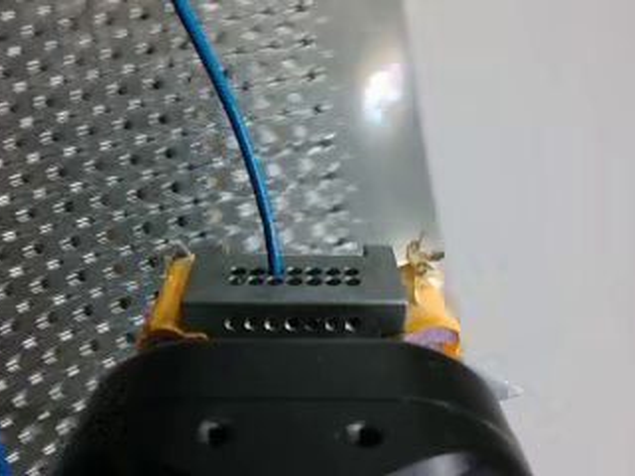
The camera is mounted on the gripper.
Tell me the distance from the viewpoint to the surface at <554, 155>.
14.7 in.
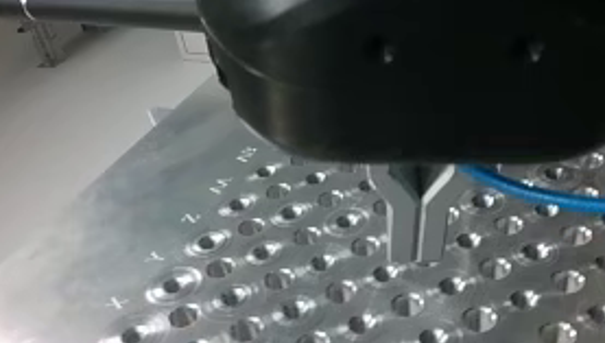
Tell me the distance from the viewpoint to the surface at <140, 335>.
7.3 in.
